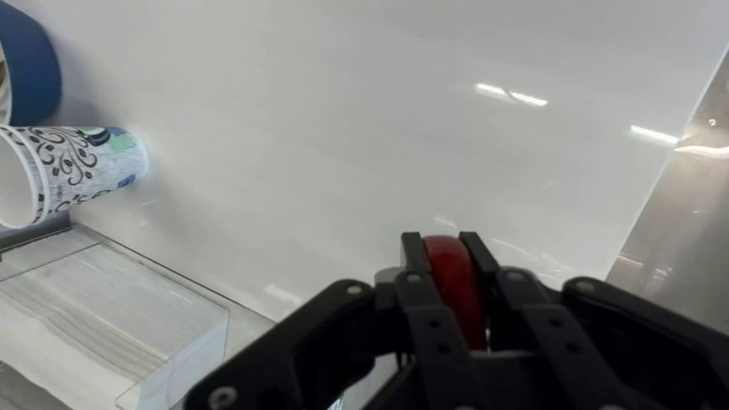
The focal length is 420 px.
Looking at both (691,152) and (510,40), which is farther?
(691,152)

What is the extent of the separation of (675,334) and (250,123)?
0.366m

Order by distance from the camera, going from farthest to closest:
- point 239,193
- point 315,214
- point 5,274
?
1. point 5,274
2. point 239,193
3. point 315,214

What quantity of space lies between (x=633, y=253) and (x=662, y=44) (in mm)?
270

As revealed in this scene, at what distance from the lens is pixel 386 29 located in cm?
32.0

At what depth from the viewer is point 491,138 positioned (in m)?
0.313

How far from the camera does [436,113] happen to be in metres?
0.323

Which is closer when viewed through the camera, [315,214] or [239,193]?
[315,214]

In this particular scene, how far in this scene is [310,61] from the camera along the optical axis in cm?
35.2

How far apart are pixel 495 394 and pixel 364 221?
11.68 inches

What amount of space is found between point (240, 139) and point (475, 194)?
0.229m

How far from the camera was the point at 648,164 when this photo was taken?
0.278 metres

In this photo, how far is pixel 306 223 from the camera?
0.405 meters

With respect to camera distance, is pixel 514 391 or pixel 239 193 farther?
pixel 239 193

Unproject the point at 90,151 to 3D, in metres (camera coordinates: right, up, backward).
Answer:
(-0.276, 0.057, -0.416)

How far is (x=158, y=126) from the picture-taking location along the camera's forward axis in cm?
44.8

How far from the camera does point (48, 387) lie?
0.434 metres

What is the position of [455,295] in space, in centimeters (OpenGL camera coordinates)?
(2.8, -2.8, -13.5)

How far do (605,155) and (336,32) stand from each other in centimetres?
22.0

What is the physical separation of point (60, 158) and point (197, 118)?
12.6 centimetres

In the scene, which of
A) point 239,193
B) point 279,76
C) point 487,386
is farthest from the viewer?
point 239,193

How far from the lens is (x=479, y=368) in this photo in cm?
9.1

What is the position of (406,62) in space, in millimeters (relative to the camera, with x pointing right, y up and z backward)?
(29, 112, -321)
